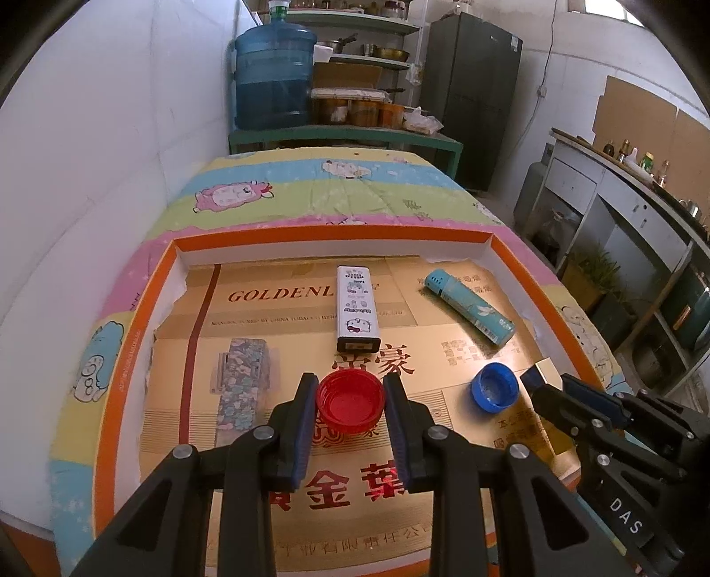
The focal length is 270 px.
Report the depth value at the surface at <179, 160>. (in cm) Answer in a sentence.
Along the camera's viewing axis, the surface at <179, 160> is 35.3 centimeters out.
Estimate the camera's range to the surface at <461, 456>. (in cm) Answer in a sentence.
The surface at <461, 456> lies at roughly 6.6 centimeters from the camera.
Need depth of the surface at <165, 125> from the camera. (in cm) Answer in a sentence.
Along the camera's viewing axis, the surface at <165, 125> is 27.4 centimeters out.
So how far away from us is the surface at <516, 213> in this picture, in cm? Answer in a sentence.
Seen from the camera, the surface at <516, 213> lies at a depth of 149.7 centimeters.
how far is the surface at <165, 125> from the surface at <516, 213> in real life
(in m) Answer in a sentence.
The direct distance between the surface at <516, 213> and the surface at <165, 125> works out to 1.887 meters.
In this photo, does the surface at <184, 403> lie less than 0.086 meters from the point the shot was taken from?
No
